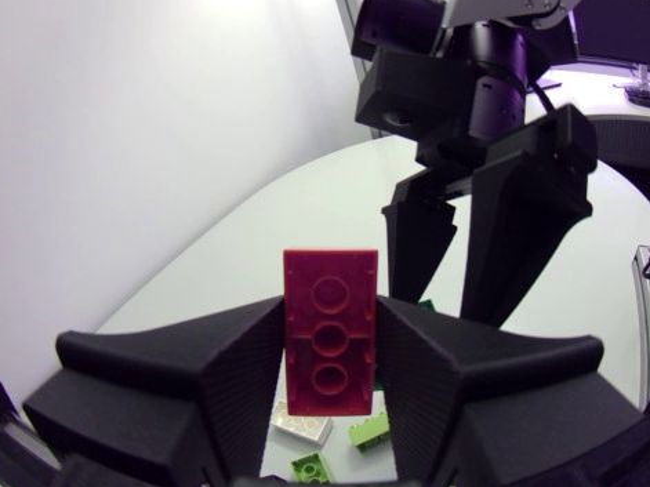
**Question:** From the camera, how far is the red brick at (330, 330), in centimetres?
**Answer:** 10.8 cm.

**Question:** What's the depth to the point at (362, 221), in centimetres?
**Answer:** 58.6 cm.

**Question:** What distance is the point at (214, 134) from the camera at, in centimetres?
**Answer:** 72.7 cm.

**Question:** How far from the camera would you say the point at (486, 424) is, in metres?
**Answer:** 0.034 m.

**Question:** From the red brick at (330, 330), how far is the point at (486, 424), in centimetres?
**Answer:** 7.7 cm.

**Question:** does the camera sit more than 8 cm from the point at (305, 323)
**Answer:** Yes.

